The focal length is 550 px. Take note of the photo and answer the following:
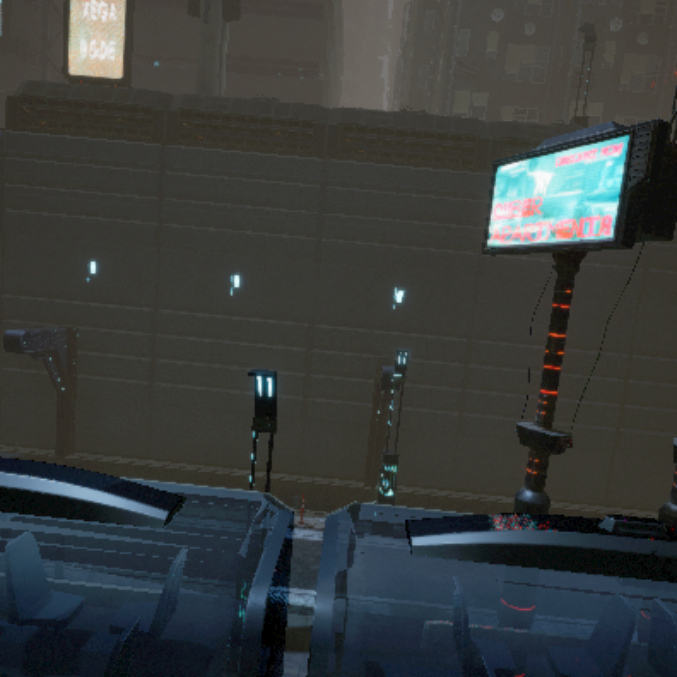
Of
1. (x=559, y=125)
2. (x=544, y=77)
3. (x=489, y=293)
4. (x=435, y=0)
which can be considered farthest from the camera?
(x=435, y=0)

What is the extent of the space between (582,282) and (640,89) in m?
17.4

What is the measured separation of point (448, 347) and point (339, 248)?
5.51 meters

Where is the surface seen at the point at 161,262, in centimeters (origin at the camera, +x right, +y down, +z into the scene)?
(-671, -280, 2096)

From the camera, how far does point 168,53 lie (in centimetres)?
3175

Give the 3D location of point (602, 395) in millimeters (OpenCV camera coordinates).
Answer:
(9937, 2223, 20548)

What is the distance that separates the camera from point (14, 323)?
21.0 m

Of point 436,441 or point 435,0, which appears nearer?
point 436,441

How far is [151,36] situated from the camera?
101ft

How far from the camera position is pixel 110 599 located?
562 cm

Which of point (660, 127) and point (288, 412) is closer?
point (660, 127)

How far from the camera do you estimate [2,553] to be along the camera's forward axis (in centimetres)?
1139

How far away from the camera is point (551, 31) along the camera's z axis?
30.9 meters

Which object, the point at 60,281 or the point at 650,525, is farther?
the point at 60,281

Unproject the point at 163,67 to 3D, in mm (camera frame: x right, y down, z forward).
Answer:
(-9551, -14605, 30957)

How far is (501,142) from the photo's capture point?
67.6ft

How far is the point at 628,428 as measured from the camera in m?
20.8

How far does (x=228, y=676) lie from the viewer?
8.74 meters

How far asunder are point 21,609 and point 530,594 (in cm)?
747

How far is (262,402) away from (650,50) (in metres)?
33.0

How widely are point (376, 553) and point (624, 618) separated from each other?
10658 mm

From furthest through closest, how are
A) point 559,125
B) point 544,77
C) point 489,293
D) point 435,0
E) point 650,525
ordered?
point 435,0
point 544,77
point 559,125
point 489,293
point 650,525

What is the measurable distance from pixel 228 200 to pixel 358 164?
4.94 metres
